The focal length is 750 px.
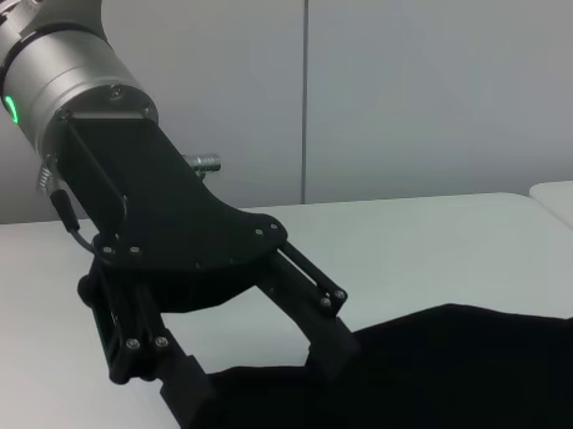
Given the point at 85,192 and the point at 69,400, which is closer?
the point at 85,192

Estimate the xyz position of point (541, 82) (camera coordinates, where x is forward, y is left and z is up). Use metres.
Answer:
(0.756, -0.254, 0.131)

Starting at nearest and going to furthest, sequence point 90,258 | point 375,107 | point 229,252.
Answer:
point 229,252 < point 90,258 < point 375,107

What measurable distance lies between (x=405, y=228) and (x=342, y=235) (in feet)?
0.19

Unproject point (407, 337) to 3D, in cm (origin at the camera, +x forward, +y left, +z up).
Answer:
(49.8, -8.1, -8.2)

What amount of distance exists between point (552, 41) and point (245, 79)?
300mm

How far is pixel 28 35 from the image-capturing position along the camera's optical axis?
1.241 feet

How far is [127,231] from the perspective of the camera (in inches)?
12.55

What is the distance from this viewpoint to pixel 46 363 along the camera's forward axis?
1.569 ft

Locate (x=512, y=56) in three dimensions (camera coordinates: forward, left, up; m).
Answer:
(0.740, -0.220, 0.154)

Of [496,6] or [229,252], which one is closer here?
[229,252]

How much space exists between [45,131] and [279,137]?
0.39m

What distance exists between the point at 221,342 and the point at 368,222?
0.22 m

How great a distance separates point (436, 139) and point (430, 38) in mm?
102

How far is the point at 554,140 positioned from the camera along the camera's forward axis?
0.79 meters

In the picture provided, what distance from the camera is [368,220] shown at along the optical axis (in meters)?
0.68

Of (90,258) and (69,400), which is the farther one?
(90,258)

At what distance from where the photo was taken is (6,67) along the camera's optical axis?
379 mm

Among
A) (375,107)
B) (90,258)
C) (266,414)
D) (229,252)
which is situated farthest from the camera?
(375,107)

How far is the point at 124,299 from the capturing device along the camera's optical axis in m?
0.31

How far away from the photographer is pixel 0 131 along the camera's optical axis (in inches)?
27.64

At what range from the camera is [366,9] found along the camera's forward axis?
27.63 inches

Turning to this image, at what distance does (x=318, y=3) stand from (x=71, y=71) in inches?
14.65
